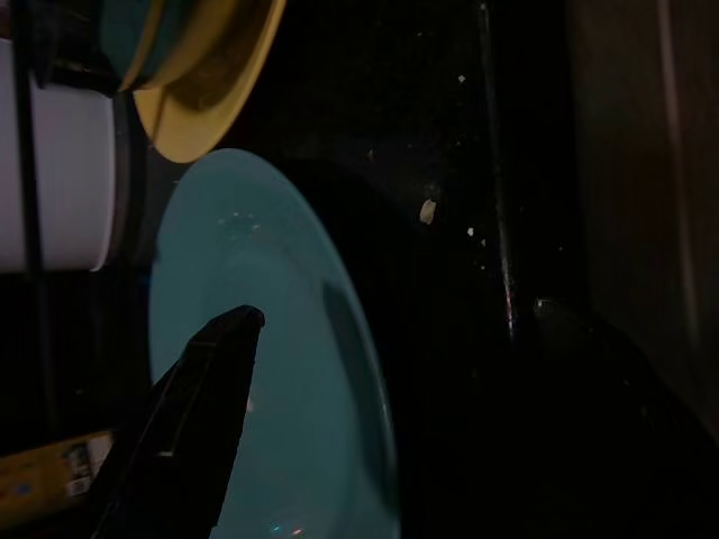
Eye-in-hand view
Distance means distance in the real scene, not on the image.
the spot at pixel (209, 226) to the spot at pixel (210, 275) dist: 28 millimetres
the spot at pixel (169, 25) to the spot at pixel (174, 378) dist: 128 millimetres
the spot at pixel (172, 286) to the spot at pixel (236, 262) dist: 59 millimetres
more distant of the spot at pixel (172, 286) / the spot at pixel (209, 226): The spot at pixel (172, 286)
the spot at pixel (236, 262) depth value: 205 millimetres
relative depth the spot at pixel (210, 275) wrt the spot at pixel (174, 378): 144 millimetres
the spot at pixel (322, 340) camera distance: 154 millimetres
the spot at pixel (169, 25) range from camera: 149 millimetres
